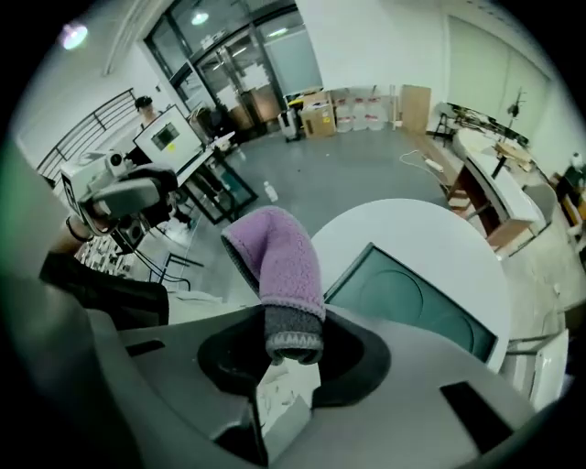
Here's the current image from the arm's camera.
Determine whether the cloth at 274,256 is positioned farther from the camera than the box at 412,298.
No
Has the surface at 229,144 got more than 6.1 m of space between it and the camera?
No
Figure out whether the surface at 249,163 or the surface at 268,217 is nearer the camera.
surface at 268,217
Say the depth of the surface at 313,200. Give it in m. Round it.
1.3
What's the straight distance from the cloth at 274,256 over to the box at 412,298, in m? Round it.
0.2
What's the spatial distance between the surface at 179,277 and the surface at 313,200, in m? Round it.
1.8
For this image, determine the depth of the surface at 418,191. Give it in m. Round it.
1.0
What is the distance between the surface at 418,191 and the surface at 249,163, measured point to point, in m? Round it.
2.5
